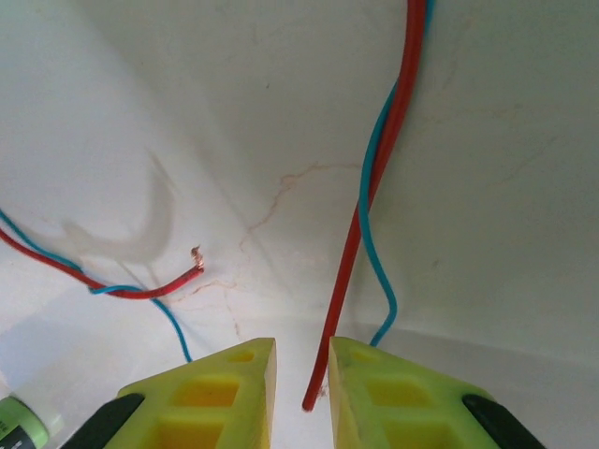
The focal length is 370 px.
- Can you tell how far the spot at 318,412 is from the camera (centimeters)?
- 13.1 cm.
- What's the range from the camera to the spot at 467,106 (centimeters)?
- 7.1 cm.
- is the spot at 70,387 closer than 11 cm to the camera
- No.
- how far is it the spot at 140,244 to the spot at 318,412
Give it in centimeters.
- 8.8 cm.
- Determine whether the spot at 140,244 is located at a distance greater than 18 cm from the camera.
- No.
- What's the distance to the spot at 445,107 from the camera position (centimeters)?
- 7.2 cm.
